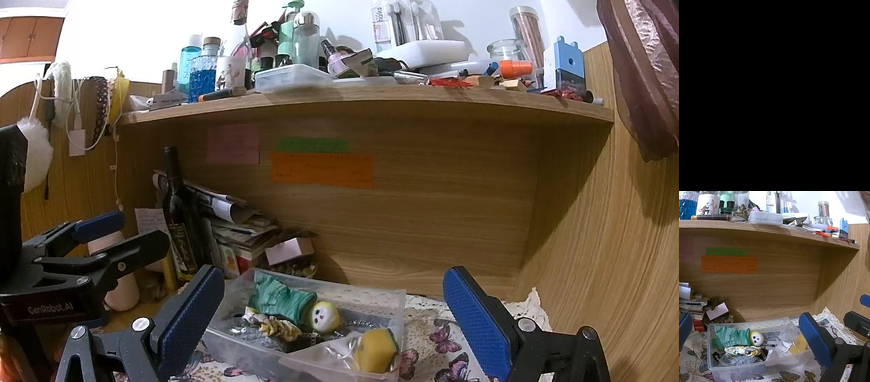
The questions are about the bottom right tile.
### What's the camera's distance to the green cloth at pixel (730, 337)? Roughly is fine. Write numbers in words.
Thirty-one centimetres

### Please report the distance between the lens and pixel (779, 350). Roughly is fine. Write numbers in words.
Thirty-one centimetres

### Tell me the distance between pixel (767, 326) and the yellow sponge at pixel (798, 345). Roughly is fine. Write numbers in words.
Fifteen centimetres

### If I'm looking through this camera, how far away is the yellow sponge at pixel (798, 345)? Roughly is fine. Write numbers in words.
Thirty centimetres

